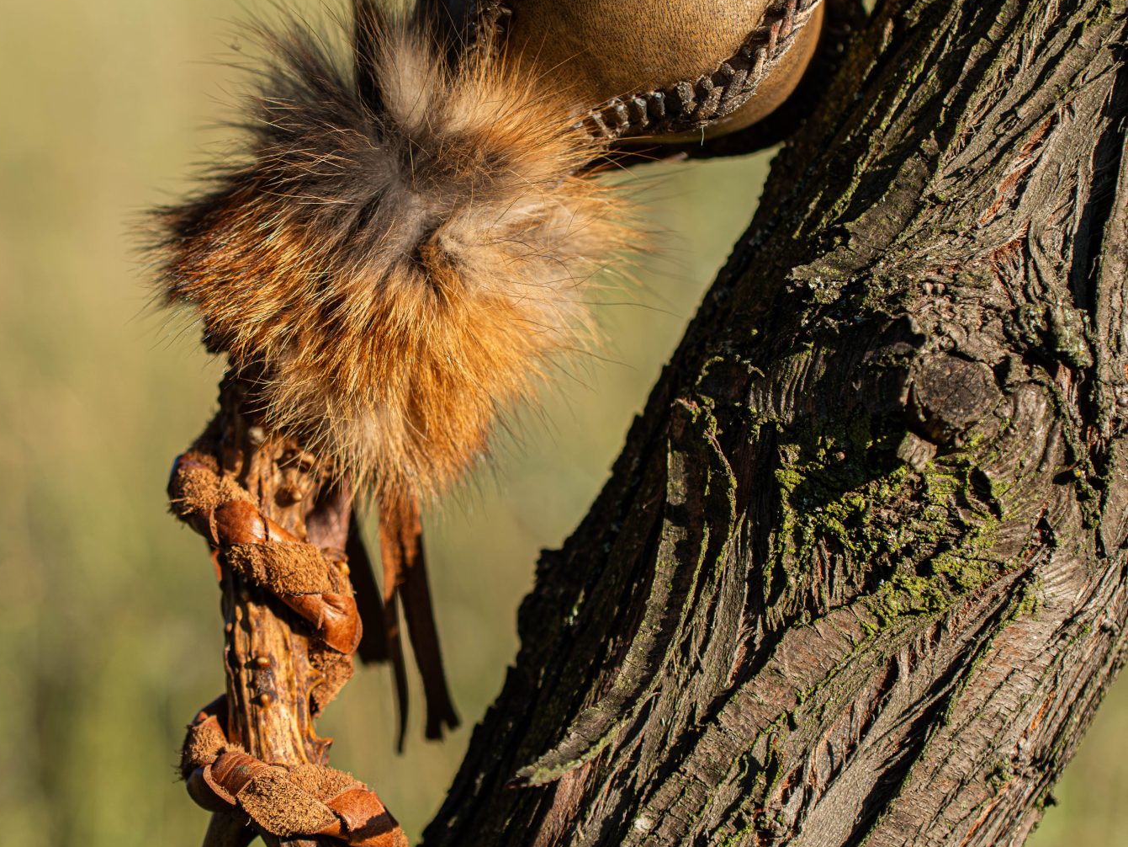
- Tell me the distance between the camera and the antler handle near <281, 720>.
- About 0.290 m.
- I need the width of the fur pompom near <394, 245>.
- About 0.079 m.
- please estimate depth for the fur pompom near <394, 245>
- About 0.280 m.
